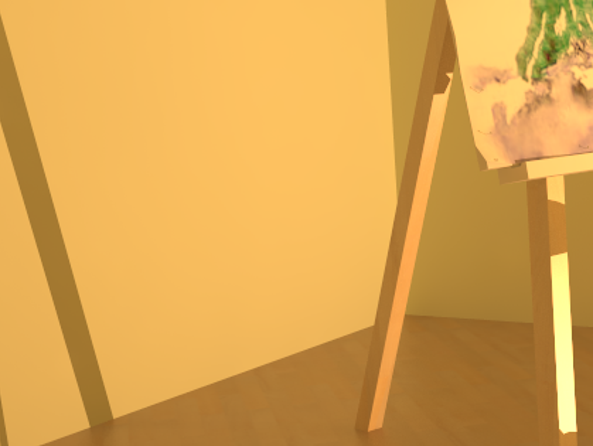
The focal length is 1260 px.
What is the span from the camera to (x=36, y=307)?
10.8 ft

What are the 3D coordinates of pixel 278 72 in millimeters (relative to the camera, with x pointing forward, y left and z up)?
(4085, 55, 475)

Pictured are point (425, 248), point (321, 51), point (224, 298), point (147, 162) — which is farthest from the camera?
point (425, 248)

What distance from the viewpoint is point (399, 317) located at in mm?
3090

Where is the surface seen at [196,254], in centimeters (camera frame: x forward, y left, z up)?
(378, 30, -9)

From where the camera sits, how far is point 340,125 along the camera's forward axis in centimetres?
436

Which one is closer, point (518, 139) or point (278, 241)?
point (518, 139)

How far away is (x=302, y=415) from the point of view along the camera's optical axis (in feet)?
11.1

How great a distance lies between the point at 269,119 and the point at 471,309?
3.50ft

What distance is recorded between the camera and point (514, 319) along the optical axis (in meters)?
4.42

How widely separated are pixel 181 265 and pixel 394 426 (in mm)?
878

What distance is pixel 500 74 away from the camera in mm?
2174

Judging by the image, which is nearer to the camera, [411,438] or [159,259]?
[411,438]

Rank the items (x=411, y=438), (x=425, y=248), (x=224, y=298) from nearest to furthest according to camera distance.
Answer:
1. (x=411, y=438)
2. (x=224, y=298)
3. (x=425, y=248)

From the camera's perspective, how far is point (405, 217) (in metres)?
2.98

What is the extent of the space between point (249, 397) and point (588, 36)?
1.70m

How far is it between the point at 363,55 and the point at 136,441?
1.77 meters

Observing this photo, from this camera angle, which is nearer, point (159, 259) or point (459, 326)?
point (159, 259)

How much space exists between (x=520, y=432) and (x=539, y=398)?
842mm

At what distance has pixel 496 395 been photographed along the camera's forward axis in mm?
3443

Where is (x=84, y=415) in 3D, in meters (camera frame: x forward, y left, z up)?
(3.43, 0.57, -0.52)

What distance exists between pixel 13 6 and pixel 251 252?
111 centimetres

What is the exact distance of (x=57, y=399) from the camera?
11.0ft
